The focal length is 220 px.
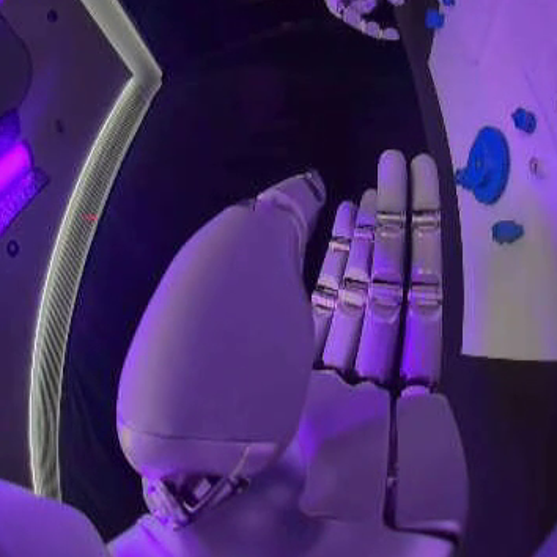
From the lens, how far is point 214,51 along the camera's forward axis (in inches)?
41.15

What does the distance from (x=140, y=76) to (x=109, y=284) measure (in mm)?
1207

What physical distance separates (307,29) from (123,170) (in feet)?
4.158

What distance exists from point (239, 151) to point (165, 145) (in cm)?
50.1

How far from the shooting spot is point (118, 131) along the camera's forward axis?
38.61 inches

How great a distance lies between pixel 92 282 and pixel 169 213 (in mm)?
599

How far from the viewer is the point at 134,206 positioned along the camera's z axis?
2.998 ft

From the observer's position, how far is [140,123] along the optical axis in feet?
3.641

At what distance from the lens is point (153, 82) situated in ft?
3.806

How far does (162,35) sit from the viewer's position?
3.095 feet

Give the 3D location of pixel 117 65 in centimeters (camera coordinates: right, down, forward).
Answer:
(-107.6, -107.5, 85.1)

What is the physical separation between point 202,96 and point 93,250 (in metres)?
0.947

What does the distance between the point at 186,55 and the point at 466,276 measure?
177.2 cm

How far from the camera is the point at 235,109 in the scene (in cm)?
85.4

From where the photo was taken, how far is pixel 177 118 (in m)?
0.985

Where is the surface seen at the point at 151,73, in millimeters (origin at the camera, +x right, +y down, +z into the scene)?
(-969, -1202, 1114)

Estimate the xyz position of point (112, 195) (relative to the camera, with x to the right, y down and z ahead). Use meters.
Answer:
(-0.988, -0.360, 0.991)

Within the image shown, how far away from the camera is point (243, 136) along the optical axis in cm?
80.5
